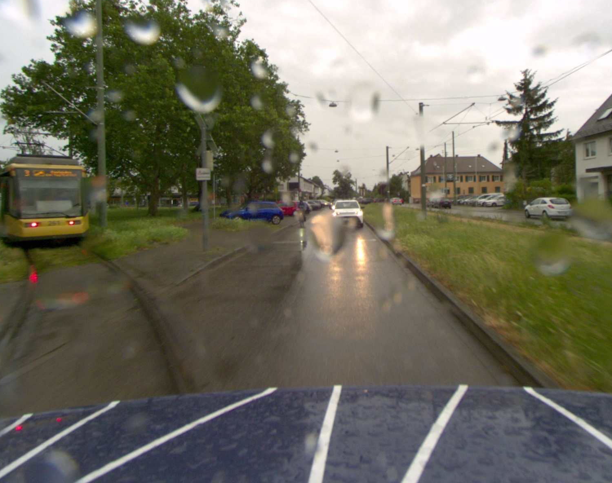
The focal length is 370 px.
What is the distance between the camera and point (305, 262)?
9925 millimetres

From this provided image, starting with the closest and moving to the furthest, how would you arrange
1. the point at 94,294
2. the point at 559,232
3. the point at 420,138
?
the point at 94,294, the point at 559,232, the point at 420,138

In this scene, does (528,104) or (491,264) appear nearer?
(491,264)

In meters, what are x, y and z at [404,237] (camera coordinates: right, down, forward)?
(3.22, -0.15, 11.75)

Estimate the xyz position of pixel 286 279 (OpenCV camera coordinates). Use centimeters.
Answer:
(-37, 78, 808)

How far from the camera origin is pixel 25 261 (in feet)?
38.5

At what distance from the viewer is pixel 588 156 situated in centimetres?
2935

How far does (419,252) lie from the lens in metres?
9.01

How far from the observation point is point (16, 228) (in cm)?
1312

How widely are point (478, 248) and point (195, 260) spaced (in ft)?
23.3

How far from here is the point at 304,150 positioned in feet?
157

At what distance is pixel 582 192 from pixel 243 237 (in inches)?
1211

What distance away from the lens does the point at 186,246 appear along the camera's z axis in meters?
13.3

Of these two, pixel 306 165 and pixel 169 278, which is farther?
pixel 306 165

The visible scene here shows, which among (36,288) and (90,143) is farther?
(90,143)

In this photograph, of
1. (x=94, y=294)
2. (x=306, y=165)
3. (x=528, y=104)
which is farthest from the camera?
(x=306, y=165)

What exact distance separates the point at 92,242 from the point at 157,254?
16.1 ft

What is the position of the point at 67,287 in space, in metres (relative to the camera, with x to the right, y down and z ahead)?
(-4.70, 0.88, 8.03)

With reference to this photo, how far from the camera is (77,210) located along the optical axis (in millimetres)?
14459

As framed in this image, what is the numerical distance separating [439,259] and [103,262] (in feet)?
29.4

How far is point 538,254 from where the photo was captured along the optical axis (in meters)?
7.30

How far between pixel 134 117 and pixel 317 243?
15.2 m

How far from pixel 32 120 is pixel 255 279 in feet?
78.3
